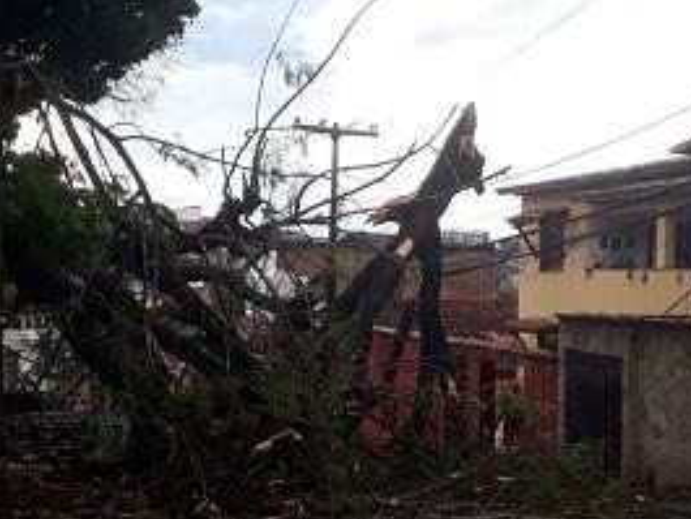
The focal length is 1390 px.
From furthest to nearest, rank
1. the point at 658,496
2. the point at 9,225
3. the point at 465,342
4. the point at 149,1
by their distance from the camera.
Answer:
the point at 465,342 → the point at 658,496 → the point at 149,1 → the point at 9,225

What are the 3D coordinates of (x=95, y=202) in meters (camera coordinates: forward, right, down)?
(15.38, -2.75, -0.63)

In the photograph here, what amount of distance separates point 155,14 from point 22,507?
20.5 ft

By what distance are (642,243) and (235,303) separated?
20160mm

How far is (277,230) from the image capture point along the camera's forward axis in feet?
55.7

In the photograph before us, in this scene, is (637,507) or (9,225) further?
(637,507)

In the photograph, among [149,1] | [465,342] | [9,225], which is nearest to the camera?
[9,225]

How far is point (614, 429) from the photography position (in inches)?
1014

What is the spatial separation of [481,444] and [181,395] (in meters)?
5.60

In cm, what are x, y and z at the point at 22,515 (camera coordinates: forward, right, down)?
(1476, -344, 272)

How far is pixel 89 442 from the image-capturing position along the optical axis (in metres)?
16.7

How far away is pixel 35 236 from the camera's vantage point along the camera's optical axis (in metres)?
14.5

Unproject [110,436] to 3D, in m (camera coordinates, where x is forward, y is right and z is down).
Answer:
(16.56, -2.79, 2.11)

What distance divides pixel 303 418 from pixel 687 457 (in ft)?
28.5

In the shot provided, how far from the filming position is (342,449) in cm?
1679

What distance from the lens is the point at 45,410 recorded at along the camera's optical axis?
17878 mm

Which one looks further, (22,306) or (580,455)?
(580,455)

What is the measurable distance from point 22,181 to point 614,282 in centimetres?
2207

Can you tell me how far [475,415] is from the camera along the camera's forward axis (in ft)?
64.7

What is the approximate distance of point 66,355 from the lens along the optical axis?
16.1 metres

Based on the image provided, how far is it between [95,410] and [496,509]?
5.34 meters

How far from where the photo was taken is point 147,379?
50.2 ft
